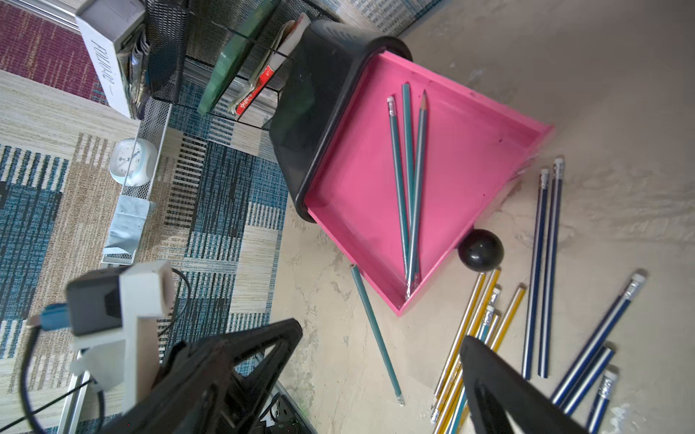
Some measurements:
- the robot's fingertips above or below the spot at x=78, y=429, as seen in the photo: above
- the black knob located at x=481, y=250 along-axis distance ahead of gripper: 3.5 inches
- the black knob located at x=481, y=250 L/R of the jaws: right
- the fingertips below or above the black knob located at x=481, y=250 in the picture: below
